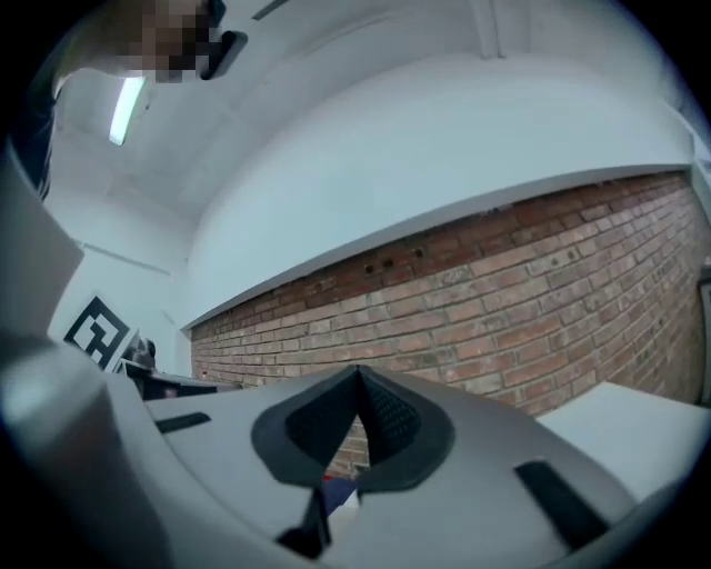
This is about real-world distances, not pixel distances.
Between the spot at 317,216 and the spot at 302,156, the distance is 56.9 cm.
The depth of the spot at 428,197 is 45.6 cm.
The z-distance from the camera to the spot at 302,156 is 84.7 cm.
